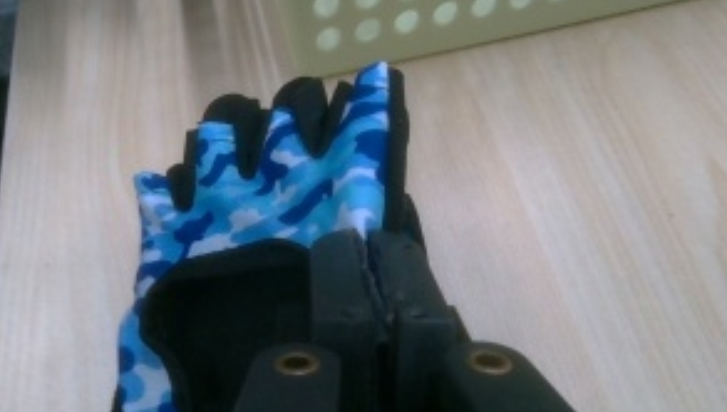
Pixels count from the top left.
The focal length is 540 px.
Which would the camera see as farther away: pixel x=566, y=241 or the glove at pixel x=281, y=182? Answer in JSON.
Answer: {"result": "pixel x=566, y=241"}
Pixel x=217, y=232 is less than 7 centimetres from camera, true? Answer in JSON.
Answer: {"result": false}
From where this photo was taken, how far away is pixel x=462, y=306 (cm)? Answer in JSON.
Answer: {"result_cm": 17.5}
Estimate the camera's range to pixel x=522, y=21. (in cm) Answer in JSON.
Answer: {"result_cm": 22.4}
